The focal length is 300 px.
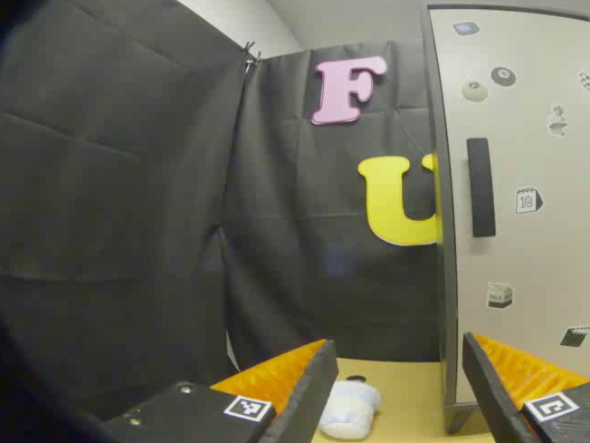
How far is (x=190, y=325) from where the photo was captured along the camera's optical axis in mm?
932

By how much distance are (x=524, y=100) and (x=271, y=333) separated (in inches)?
44.86

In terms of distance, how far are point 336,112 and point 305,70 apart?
312 millimetres

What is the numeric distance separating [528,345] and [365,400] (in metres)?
0.379

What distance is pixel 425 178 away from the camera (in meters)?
0.866

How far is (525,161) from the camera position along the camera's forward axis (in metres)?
0.294

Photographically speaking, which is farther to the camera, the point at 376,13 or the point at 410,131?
the point at 376,13

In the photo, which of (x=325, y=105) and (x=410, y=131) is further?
(x=325, y=105)

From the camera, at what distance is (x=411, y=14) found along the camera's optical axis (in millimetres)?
1792

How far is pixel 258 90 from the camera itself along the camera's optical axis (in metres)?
1.176

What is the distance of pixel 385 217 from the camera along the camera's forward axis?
35.57 inches

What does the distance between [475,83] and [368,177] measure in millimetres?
618

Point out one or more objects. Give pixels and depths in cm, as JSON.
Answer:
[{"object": "dark vertical handle", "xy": [480, 187], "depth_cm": 31.0}, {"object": "crumpled white cloth", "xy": [351, 408], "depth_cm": 48.6}]

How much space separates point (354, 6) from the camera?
1.869 metres

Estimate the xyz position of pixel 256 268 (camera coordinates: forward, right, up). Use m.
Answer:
(1.079, -0.152, -0.198)

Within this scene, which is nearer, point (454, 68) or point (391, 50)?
point (454, 68)

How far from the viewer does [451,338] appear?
0.342 metres

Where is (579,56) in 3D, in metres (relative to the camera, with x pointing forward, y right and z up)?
(0.229, 0.453, 0.328)
